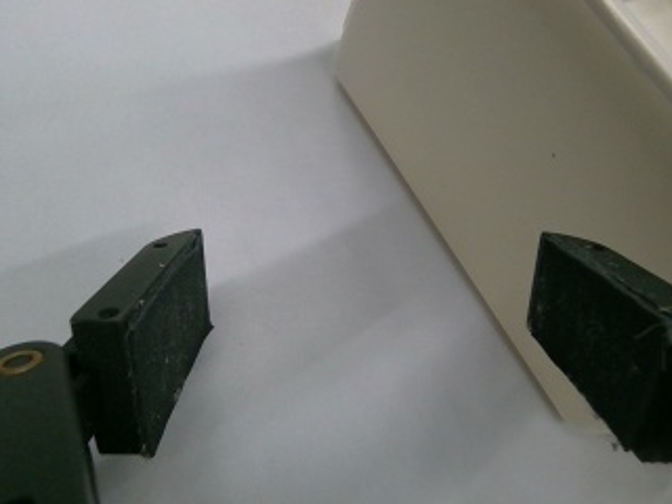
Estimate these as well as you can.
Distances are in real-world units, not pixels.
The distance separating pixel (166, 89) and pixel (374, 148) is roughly 7.6 centimetres.
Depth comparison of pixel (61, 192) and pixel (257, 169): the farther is pixel (257, 169).
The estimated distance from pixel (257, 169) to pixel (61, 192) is 5.8 centimetres.
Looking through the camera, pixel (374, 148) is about 17.1 centimetres away.
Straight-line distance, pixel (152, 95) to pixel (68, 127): 2.9 centimetres.
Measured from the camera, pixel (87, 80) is 14.4 centimetres away.
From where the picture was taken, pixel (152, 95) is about 15.0 centimetres away.
